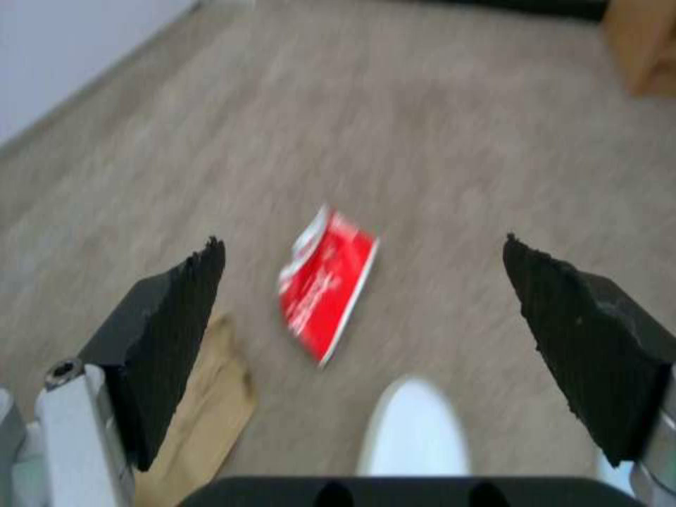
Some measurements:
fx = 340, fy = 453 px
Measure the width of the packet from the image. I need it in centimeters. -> Just about 10 cm.
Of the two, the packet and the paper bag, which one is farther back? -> It would be the packet.
